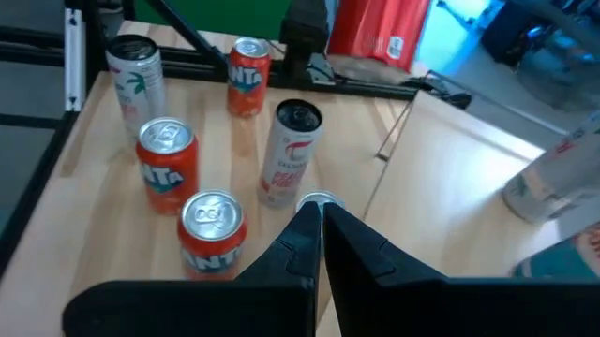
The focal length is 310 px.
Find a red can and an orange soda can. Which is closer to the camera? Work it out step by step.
Red can: pixel (167, 141), depth ~ 32.3 cm
Orange soda can: pixel (211, 223), depth ~ 27.1 cm
Comparison: 27.1 < 32.3
Closer to the camera: orange soda can
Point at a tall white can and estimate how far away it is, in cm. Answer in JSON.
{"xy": [555, 185], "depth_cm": 29.1}
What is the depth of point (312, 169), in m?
0.503
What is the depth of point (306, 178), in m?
0.488
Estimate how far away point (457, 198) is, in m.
0.326
